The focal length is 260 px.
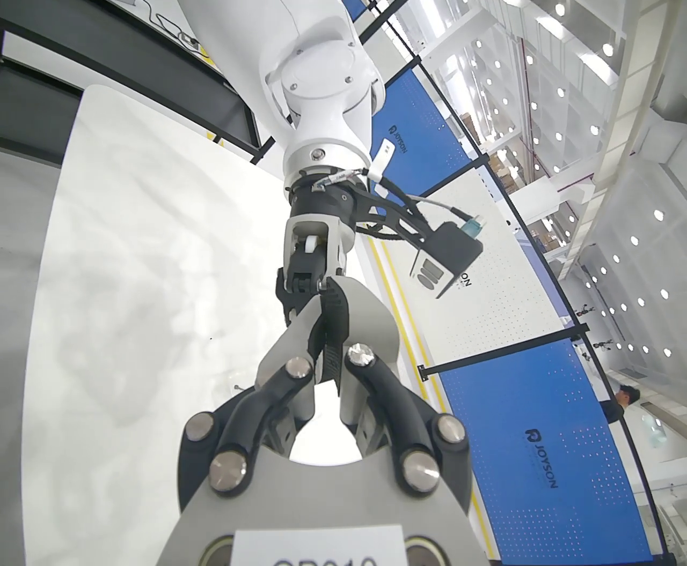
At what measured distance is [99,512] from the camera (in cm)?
18.1

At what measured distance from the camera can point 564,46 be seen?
274.8cm

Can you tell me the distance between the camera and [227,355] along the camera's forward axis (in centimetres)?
32.1

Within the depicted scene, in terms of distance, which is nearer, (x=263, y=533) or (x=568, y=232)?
(x=263, y=533)

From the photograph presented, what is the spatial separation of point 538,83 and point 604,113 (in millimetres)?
1203

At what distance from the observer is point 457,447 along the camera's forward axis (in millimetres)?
61

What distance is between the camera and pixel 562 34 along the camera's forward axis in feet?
8.938

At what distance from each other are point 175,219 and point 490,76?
570.7 cm

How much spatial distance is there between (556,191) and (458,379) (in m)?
3.454

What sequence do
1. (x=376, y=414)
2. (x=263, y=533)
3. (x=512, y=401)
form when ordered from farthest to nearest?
(x=512, y=401)
(x=376, y=414)
(x=263, y=533)

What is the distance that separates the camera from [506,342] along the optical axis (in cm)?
145.0

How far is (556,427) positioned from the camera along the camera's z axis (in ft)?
4.555

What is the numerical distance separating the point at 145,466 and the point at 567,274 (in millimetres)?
6400

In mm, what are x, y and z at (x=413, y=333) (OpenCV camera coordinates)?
(520, 409, 1767)

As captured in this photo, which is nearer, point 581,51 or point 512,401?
point 512,401

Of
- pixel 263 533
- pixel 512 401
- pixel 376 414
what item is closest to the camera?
pixel 263 533

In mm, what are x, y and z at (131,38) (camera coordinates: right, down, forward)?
(-487, -563, 578)

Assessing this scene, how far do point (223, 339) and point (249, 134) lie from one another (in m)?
0.704

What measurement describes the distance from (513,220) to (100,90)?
1754mm

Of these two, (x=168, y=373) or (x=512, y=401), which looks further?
(x=512, y=401)

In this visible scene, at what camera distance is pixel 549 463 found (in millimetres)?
1424

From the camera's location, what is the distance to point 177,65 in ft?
2.230

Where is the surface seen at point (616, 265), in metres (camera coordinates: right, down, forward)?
(4.782, -0.141, 4.135)
